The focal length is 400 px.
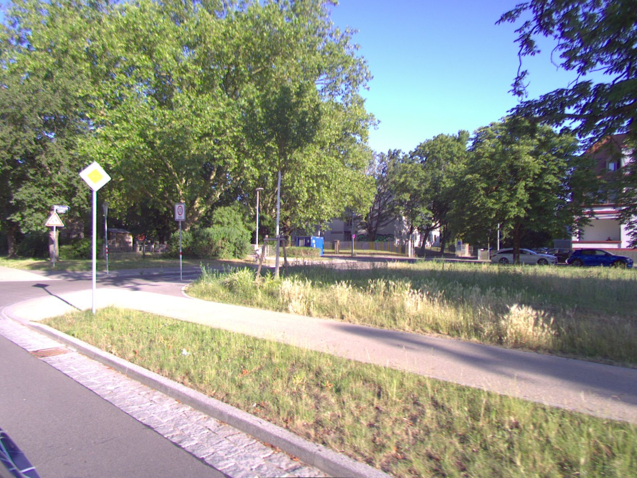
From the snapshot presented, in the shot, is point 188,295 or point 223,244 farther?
point 223,244

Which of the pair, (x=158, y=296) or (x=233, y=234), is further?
(x=233, y=234)

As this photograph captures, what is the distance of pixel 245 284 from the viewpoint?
10.5 metres

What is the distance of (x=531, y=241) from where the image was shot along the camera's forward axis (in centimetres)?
4816

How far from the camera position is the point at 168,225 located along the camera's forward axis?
2073 inches

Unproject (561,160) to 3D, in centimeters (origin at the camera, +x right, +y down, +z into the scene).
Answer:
(1607, -507, 2667)

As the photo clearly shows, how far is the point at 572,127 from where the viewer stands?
9.02 meters

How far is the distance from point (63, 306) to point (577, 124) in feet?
38.2

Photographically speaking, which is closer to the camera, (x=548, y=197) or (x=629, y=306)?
(x=629, y=306)

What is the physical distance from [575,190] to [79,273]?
99.4 ft

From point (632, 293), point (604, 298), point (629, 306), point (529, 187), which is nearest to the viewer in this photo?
point (629, 306)

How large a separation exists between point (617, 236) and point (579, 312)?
1592 inches

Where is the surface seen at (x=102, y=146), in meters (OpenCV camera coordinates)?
(-11.32, -4.69, 20.50)

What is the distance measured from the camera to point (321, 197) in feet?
106

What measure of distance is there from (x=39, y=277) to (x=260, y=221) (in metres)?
27.3

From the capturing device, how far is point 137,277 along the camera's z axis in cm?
1622

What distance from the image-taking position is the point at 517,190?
2712 cm

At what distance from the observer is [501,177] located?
31.7 metres

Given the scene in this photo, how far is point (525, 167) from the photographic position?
93.6 ft

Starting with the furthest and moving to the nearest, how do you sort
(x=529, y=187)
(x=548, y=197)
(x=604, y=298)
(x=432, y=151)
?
(x=432, y=151) > (x=529, y=187) > (x=548, y=197) > (x=604, y=298)

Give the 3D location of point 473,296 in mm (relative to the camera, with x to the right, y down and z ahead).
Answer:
(2888, 1043, 7462)

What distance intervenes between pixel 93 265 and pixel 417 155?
148 feet

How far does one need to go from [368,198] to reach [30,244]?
3434 centimetres
